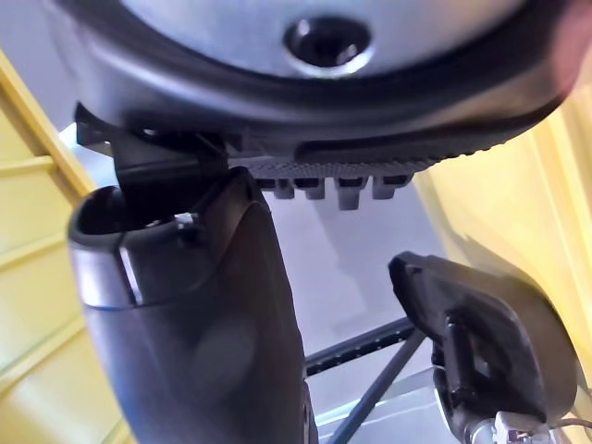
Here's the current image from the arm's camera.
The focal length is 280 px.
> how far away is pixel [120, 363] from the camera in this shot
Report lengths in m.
0.062 meters
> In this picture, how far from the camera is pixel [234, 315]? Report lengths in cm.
6.3 centimeters
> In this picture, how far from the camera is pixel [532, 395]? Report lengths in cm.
21.4 centimeters
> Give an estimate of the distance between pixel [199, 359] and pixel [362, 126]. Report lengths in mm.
59 millimeters
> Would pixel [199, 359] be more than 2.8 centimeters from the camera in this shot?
yes
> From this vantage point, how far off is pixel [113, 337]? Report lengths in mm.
60 millimeters
